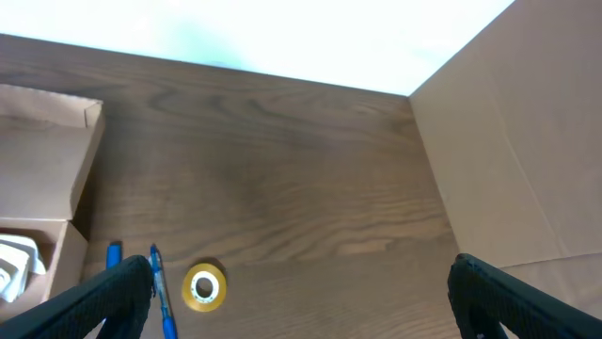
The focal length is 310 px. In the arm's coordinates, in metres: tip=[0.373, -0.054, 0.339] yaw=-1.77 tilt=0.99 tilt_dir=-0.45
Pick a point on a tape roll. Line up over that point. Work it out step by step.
Tape roll: pixel (201, 302)
Going straight down, the gripper lands at: (196, 323)
Offset right in the picture ≈ 0.001 m
Offset up in the picture ≈ 0.024 m
Picture right, in the arm's axes = (cos(yaw), sin(yaw)) = (cos(-1.77), sin(-1.77)) = (-0.198, -0.980)
Picture up, in the arm's axes = (-sin(yaw), cos(yaw)) = (0.980, -0.198)
Move = offset right × picture right + offset up × picture up = 0.001 × (-0.198, -0.980) + 0.024 × (0.980, -0.198) = (0.023, -0.006) m
New position = tip + move = (0.373, -0.054) + (0.023, -0.006) = (0.396, -0.060) m
Length of the move = √(0.023² + (-0.006)²) = 0.024 m
Lined up before moving (within 0.02 m)? 0.024 ≥ 0.02, so no
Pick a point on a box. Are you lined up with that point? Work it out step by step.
Box: pixel (51, 121)
Going straight down, the gripper lands at: (196, 323)
Offset right in the picture ≈ -0.203 m
Offset up in the picture ≈ 0.199 m
Picture right, in the arm's axes = (cos(yaw), sin(yaw)) = (cos(-1.77), sin(-1.77)) = (-0.198, -0.980)
Picture up, in the arm's axes = (-sin(yaw), cos(yaw)) = (0.980, -0.198)
Move = offset right × picture right + offset up × picture up = -0.203 × (-0.198, -0.980) + 0.199 × (0.980, -0.198) = (0.235, 0.160) m
New position = tip + move = (0.373, -0.054) + (0.235, 0.160) = (0.608, 0.106) m
Length of the move = √(0.235² + 0.160²) = 0.284 m
Lined up (within 0.02 m)? 0.284 ≥ 0.02, so no
